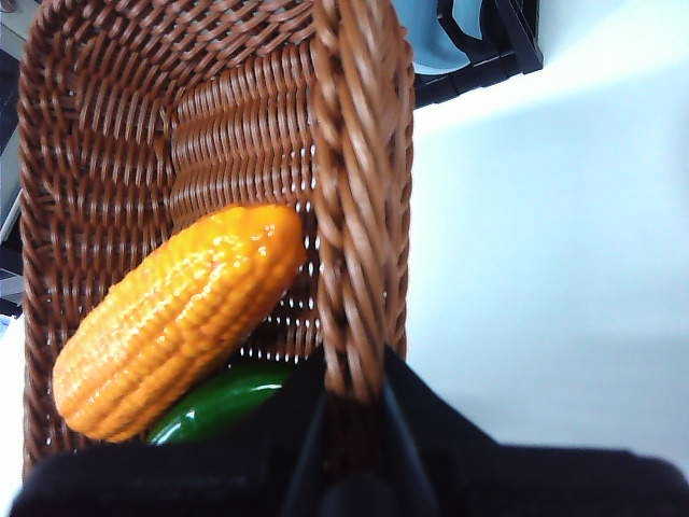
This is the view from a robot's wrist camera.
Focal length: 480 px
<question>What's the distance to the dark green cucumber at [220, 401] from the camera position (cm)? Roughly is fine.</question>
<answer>It's roughly 16cm from the lens.</answer>
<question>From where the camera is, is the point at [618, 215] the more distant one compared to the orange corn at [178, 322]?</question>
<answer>yes</answer>
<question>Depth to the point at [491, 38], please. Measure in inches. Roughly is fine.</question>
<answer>Its depth is about 16in.</answer>
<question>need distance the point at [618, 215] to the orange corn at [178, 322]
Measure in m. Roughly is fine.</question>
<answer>Close to 0.28m.</answer>
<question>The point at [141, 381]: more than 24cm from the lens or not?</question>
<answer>no</answer>
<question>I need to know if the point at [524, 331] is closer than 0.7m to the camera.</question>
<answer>yes</answer>
